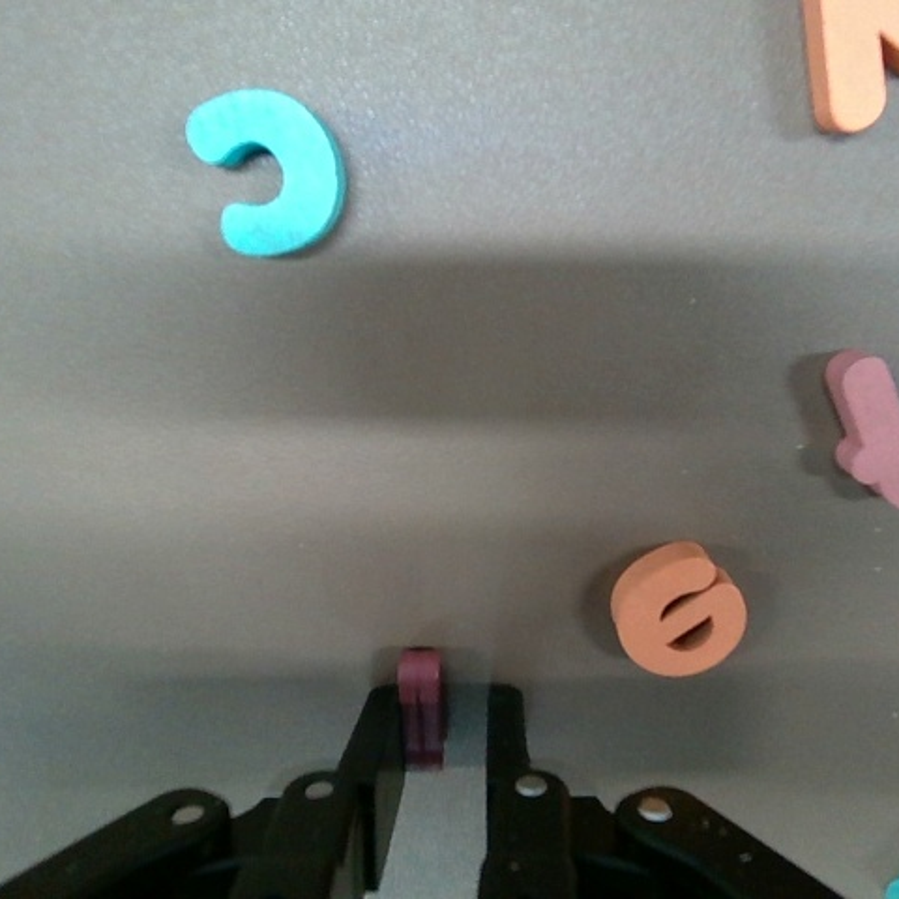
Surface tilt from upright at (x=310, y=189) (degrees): 89
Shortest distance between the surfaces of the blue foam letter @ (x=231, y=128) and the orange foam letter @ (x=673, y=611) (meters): 0.08
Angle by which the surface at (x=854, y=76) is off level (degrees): 1
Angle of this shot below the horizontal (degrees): 71
